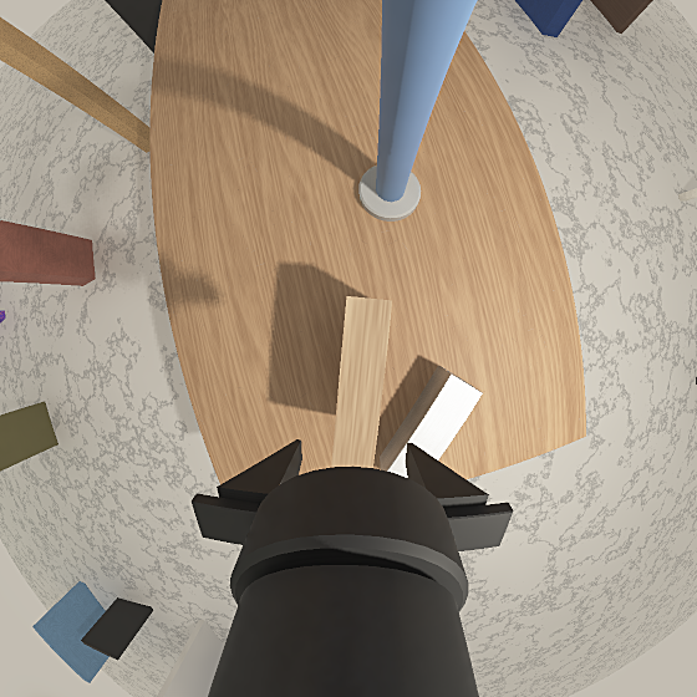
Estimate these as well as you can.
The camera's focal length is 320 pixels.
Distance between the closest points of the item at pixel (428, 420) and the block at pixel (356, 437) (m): 0.04
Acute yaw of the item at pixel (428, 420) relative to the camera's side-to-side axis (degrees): 60
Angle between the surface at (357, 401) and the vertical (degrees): 90
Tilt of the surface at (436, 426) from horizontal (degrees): 0
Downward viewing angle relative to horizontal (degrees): 83
